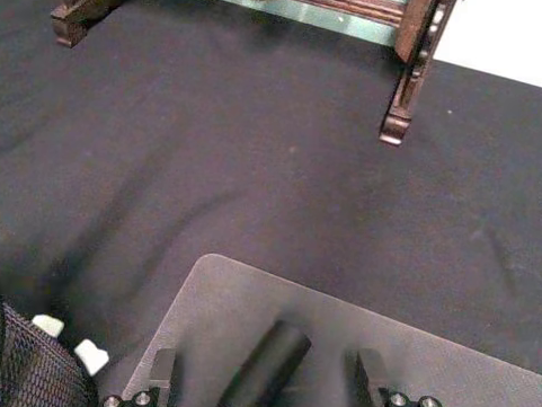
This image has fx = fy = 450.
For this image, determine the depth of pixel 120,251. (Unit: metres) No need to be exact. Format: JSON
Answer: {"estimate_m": 0.23}
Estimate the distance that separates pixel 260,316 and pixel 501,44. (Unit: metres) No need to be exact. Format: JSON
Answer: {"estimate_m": 0.25}
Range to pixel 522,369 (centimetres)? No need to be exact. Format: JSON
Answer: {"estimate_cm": 20}
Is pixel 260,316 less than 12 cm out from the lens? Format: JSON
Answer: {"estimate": false}
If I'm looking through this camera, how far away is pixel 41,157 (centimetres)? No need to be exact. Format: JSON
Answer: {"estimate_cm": 27}
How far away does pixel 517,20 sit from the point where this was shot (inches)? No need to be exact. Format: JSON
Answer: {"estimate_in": 12}
